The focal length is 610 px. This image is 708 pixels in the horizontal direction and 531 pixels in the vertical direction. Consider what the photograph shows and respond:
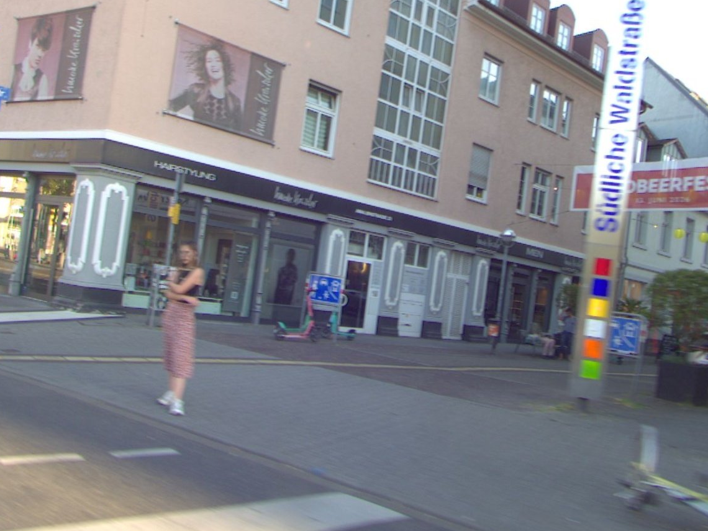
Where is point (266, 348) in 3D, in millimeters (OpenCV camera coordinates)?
(-1706, 1564, 11932)

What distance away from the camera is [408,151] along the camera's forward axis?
19.8m

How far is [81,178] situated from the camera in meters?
13.8

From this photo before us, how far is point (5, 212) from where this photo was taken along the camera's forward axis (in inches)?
663

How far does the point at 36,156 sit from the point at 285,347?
25.6 ft

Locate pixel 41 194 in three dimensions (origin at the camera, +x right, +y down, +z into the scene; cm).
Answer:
(-905, -197, 1762)

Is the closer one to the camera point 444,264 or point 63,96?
point 63,96

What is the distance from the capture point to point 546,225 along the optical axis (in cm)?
2442

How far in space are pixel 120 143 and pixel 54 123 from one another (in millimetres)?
2158

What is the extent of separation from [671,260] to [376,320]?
19.9 meters

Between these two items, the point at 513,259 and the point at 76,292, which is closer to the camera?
the point at 76,292

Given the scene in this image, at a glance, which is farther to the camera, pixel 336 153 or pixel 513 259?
pixel 513 259

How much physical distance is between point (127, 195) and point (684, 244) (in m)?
29.0

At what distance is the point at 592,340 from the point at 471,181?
12.9 metres

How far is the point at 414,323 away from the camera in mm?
20256

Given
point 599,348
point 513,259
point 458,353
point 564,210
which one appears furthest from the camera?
point 564,210

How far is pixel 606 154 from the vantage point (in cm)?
932

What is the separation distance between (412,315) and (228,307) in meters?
6.60

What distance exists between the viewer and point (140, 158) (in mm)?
14014

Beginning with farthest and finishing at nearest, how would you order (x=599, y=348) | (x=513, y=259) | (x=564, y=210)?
(x=564, y=210)
(x=513, y=259)
(x=599, y=348)

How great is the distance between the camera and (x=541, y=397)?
10.6m

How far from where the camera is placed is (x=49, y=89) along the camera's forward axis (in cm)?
1472

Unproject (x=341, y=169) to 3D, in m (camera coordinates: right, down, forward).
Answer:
(-0.35, -2.67, 17.80)
